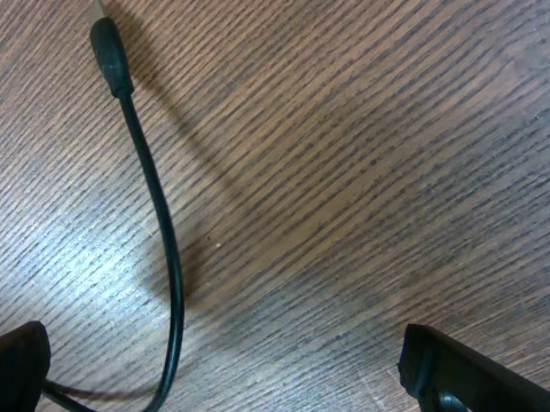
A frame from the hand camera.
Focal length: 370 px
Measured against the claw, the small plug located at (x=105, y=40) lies left.
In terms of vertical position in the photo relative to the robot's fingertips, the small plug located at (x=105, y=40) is further up.
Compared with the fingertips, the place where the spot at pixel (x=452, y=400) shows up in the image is lower.
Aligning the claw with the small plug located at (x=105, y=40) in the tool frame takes 1.4 inches left and 2.8 inches up.
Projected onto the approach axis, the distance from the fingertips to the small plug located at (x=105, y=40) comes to 1.6 inches.
